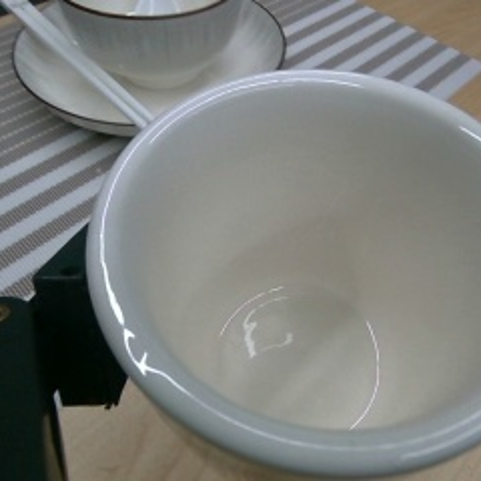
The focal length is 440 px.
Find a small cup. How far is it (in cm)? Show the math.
Pixel: (153, 41)
Edge pixels: (79, 44), (225, 44)
Apparent size = 225 - 79 = 146 px
Physical size ≈ 8.8 cm
Depth = focal length × physical size / apparent size = 440 × 8.8 / 146 = 26.5 cm
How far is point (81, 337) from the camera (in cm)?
7.8
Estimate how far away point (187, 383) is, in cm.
5.8
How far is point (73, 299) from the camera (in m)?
0.075
